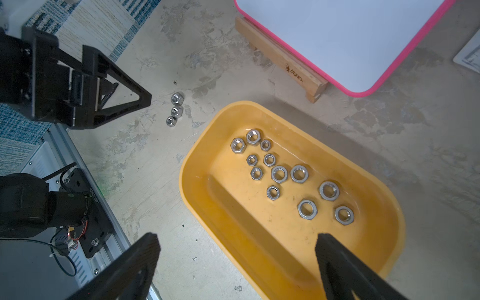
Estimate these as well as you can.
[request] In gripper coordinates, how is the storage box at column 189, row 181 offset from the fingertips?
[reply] left: 74 mm; down: 69 mm; forward: 146 mm
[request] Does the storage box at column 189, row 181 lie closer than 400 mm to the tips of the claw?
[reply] yes
